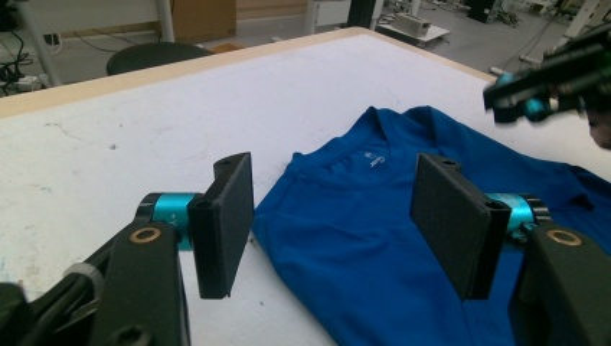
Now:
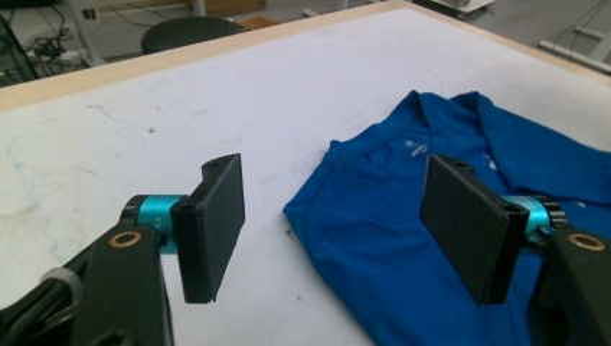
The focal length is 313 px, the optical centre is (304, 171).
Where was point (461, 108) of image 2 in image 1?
[415, 122]
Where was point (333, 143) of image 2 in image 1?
[296, 155]
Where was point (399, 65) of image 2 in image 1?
[359, 85]
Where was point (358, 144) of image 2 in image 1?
[319, 157]
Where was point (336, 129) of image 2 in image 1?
[298, 143]
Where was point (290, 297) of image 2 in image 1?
[253, 303]
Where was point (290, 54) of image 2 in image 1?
[255, 74]
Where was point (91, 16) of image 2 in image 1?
[54, 42]
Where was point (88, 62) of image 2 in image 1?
[49, 86]
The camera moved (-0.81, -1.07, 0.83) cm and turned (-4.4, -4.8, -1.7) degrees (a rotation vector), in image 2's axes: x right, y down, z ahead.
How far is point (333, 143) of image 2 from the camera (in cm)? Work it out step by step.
In image 1: (296, 155)
Lens distortion: small
Corrected for the turn = (296, 155) rotated by (4.4, 4.8, 1.7) degrees = (323, 131)
Disparity in y = 131 - 143 = -12 px
Pixels from centre = 131 - 171 = -40 px
Depth = (focal length · move down - pixels from centre · move ahead) / disparity = (313 · (-1.07) - (-40) · 0.83) / (-12) = (-334.91 - (-33.2)) / (-12) = -301.71 / (-12) = 25.1 cm
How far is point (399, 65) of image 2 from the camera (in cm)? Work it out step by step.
In image 1: (359, 85)
Lens distortion: small
Corrected for the turn = (359, 85) rotated by (4.4, 4.8, 1.7) degrees = (391, 59)
Disparity in x = 391 - 399 = -8 px, too small to triangulate
Depth by eye ≈ 40.2 cm
